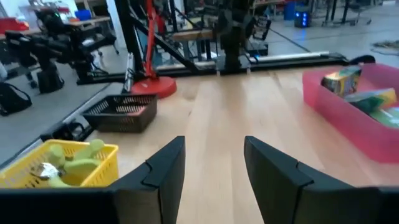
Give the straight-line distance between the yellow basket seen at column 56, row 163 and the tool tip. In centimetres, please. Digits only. 32.9
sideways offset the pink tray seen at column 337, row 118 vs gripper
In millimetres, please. 248 to the right
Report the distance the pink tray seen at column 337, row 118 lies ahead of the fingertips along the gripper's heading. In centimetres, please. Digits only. 25.1
